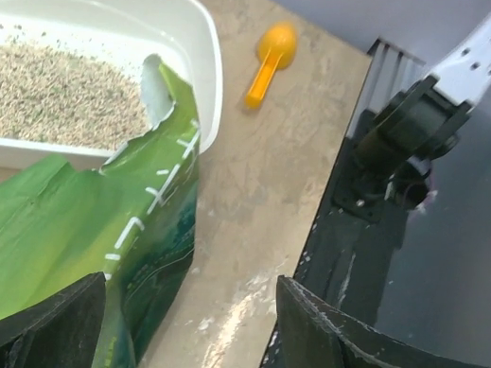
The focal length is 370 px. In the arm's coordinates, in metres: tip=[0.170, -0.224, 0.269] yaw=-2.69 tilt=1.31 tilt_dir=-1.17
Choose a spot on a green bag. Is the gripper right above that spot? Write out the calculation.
Green bag: at (58, 224)
Spot straight below the gripper: (148, 358)
Error right in the image ≈ -0.070 m
Error up in the image ≈ 0.054 m
Image right, in the arm's axes = (cos(yaw), sin(yaw)) = (cos(-2.69), sin(-2.69)) = (-0.900, -0.436)
Image up, in the arm's axes = (-sin(yaw), cos(yaw)) = (0.436, -0.900)
Move = error right * image right + error up * image up = -0.070 * (-0.900, -0.436) + 0.054 * (0.436, -0.900) = (0.087, -0.018) m
New position = tip + move = (0.170, -0.224) + (0.087, -0.018) = (0.257, -0.242) m
Distance to move = sqrt(0.087^2 + (-0.018)^2) = 0.089 m
Lined up (within 0.02 m)? 0.089 >= 0.02, so no
